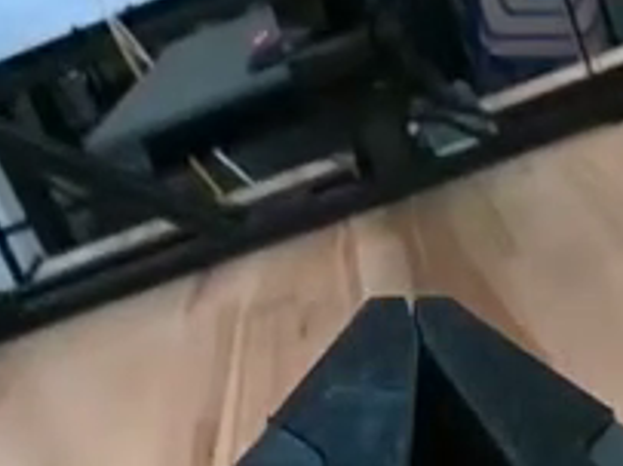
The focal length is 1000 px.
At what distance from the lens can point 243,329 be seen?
0.65 meters

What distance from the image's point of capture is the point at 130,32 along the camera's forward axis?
129.25 inches

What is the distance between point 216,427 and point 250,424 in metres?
0.02

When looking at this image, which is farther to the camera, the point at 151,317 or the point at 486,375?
the point at 151,317

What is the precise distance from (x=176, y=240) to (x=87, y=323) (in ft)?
0.31

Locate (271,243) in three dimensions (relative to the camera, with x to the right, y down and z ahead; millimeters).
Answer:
(-31, 7, 785)

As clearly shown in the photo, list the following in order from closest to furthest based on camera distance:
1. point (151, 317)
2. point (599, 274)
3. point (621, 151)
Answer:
1. point (599, 274)
2. point (621, 151)
3. point (151, 317)

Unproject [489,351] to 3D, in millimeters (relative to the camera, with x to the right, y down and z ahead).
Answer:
(16, 11, 91)

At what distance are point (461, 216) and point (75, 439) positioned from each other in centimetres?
29.3

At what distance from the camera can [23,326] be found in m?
0.81

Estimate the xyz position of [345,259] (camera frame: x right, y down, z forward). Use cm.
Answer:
(2.4, 1.7, 69.9)

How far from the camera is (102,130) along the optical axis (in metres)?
1.21

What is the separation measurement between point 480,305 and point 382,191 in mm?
226

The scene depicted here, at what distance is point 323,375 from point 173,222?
2.268 ft

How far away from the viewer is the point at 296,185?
0.84 meters

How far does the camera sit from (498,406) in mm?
79

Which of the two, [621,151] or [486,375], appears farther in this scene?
[621,151]

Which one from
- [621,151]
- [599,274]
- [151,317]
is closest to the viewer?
[599,274]

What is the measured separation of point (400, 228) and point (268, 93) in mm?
414

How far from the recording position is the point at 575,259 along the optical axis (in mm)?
566

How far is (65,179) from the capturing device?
77.7 cm

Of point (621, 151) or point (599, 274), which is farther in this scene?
point (621, 151)

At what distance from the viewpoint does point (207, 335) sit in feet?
2.20
